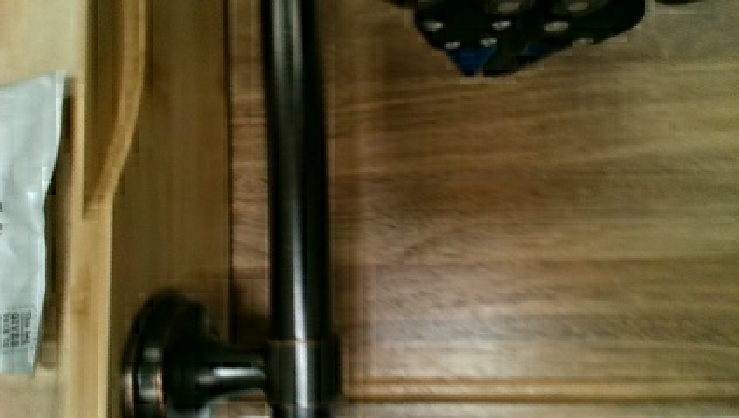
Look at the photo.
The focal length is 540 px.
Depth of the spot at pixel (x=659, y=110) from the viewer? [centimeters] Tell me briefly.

Measured from the camera, the spot at pixel (x=659, y=110) is 24.1 centimeters away.

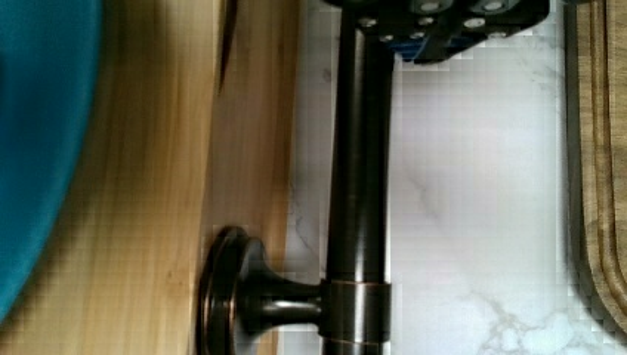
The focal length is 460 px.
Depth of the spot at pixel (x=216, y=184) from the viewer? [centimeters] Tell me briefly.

Measured from the camera, the spot at pixel (x=216, y=184) is 14.0 centimeters away.

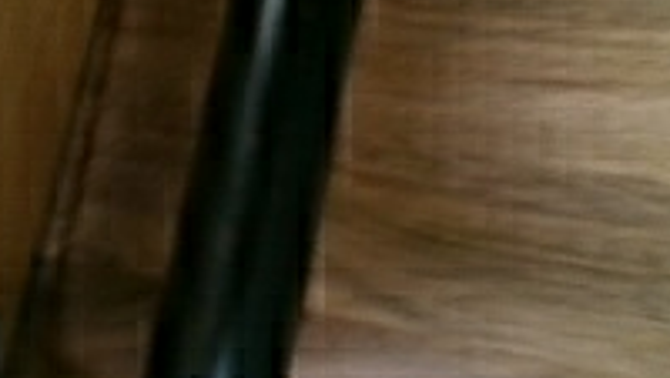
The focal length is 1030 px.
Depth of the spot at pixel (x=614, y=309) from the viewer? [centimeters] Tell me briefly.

Measured from the camera, the spot at pixel (x=614, y=309) is 22.2 centimeters away.

